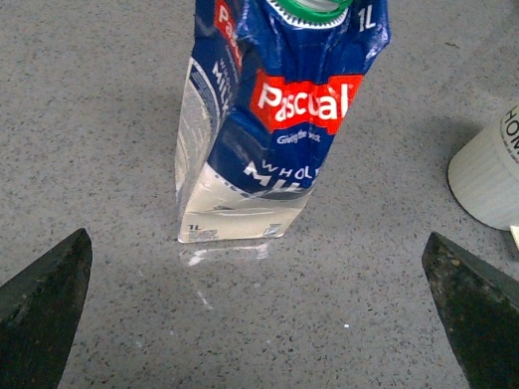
Need to know: does aligning with the cup require a leftward move of the jaws? Return a boolean. Answer: False
How far is the cup from where the picture was taken? Answer: 275 millimeters
